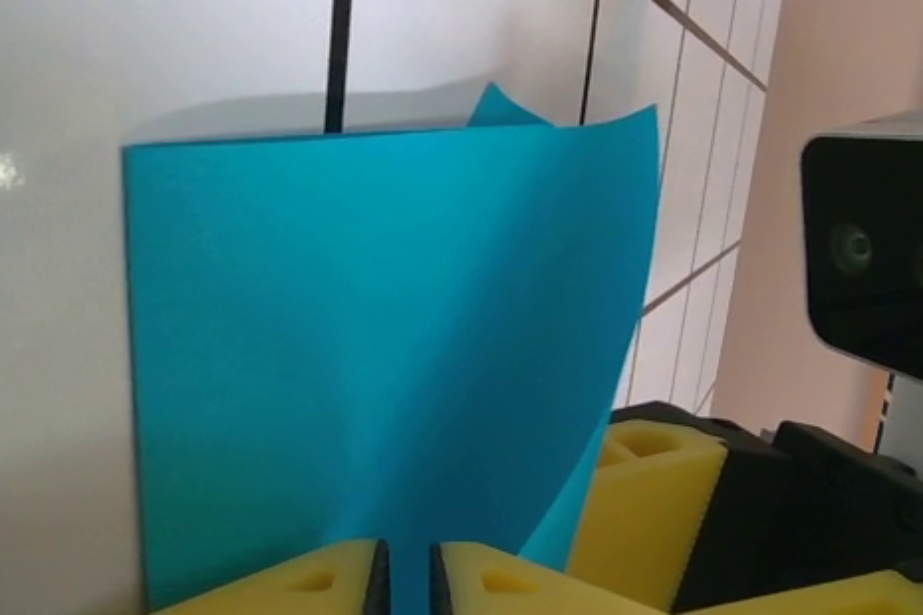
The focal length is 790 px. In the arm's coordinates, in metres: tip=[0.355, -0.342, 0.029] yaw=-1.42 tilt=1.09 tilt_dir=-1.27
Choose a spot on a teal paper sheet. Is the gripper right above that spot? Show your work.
Teal paper sheet: pixel (384, 324)
Spot straight below the gripper: (334, 548)
Offset right in the picture ≈ 0.013 m
Offset up in the picture ≈ 0.025 m
Picture right, in the arm's axes = (cos(yaw), sin(yaw)) = (cos(-1.42), sin(-1.42)) = (0.150, -0.989)
Picture up, in the arm's axes = (-sin(yaw), cos(yaw)) = (0.989, 0.150)
Move = offset right × picture right + offset up × picture up = 0.013 × (0.150, -0.989) + 0.025 × (0.989, 0.150) = (0.027, -0.009) m
Target = tip + move = (0.355, -0.342) + (0.027, -0.009) = (0.382, -0.351) m
Length of the move = √(0.027² + (-0.009)²) = 0.028 m
Lined up (within 0.02 m)? 0.028 ≥ 0.02, so no
